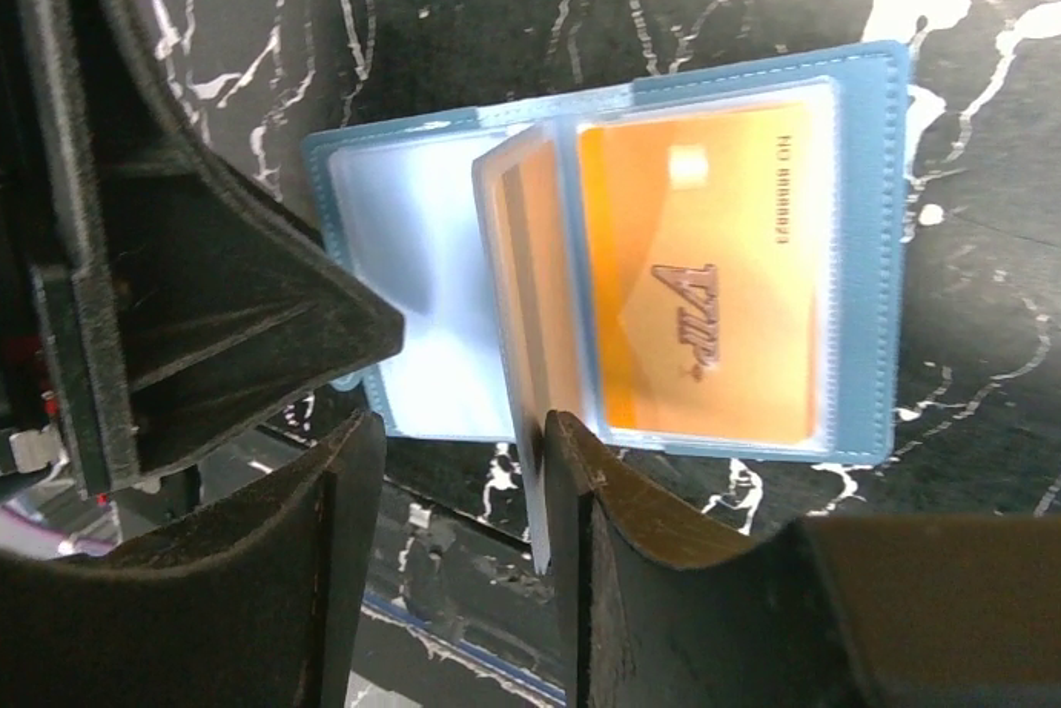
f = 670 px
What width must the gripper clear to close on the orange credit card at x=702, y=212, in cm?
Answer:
5.6 centimeters
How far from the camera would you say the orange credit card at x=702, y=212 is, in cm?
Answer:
15.9 centimeters
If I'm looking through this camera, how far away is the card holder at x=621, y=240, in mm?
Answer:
170 millimeters
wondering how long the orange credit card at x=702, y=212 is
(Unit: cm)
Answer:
8.5 centimeters
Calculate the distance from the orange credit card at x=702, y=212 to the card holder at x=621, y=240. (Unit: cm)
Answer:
2.1 centimeters
